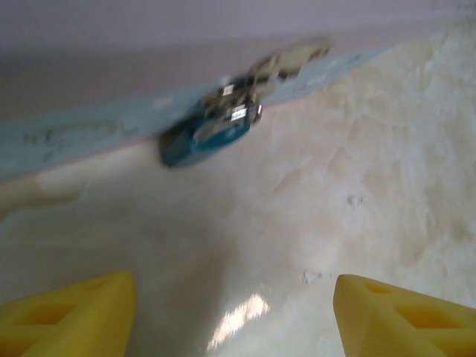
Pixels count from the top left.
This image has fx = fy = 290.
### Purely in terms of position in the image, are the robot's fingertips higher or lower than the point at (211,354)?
higher

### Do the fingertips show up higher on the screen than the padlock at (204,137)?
no

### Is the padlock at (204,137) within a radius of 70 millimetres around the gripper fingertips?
yes

